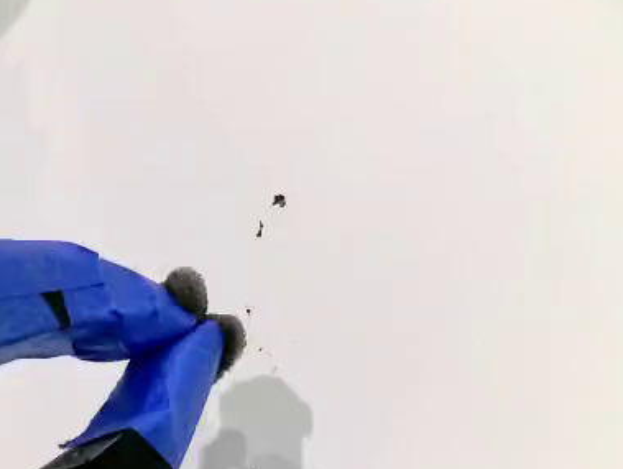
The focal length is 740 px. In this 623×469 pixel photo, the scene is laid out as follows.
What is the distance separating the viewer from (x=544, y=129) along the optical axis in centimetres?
14.3

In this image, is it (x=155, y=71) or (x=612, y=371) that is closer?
(x=612, y=371)

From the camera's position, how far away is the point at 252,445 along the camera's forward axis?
0.495ft

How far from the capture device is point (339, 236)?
6.15 inches

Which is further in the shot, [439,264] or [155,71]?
[155,71]

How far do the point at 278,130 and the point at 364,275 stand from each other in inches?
1.67

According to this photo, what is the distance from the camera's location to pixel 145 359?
0.396 feet

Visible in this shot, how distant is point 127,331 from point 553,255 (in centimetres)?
7.5

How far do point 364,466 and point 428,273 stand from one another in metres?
0.038

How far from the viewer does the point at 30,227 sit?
0.662ft

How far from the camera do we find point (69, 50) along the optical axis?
0.218 metres

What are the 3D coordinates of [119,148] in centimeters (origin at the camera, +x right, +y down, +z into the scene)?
(-5.1, -2.3, 19.5)

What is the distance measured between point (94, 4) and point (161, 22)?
3.1cm

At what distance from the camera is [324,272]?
155 mm

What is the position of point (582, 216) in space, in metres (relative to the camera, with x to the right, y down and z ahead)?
(0.048, -0.003, 0.135)

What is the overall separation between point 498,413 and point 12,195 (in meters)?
0.149

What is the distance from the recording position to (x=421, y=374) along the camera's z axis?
139 millimetres

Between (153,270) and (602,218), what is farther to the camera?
(153,270)

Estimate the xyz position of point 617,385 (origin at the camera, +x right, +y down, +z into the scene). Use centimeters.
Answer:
(4.9, 2.5, 12.3)

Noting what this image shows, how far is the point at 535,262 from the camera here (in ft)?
0.446

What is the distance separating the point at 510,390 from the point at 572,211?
3.4 cm
